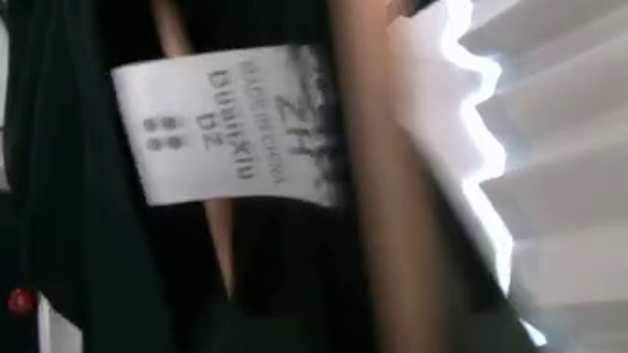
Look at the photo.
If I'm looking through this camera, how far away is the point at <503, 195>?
133 cm
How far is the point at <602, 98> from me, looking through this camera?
119 cm
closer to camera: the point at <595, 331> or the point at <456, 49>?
the point at <595, 331>
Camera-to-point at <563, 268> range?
123 cm
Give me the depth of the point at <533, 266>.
129 cm
